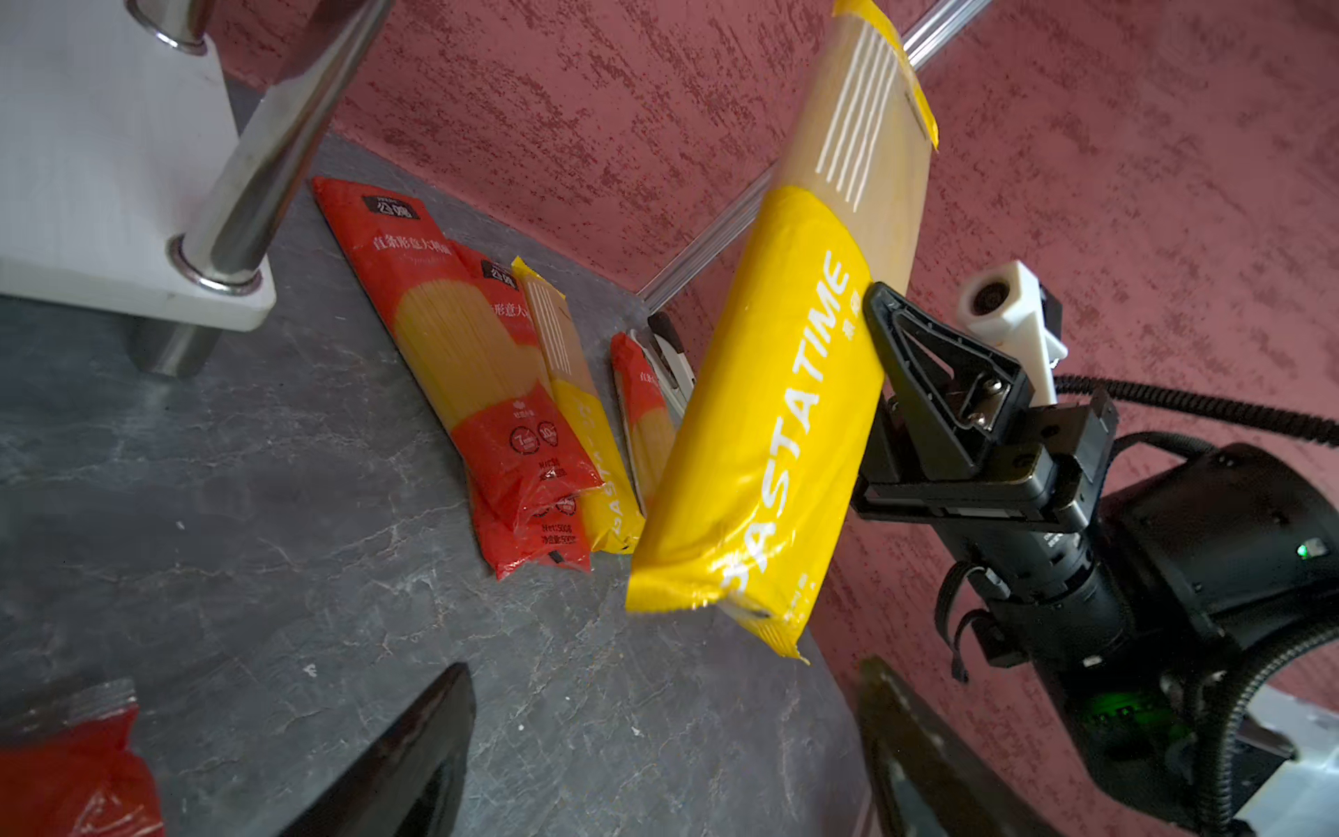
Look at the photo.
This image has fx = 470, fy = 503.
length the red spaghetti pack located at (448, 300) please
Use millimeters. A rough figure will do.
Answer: 276 mm.
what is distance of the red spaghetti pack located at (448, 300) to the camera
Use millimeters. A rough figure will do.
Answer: 356 mm.
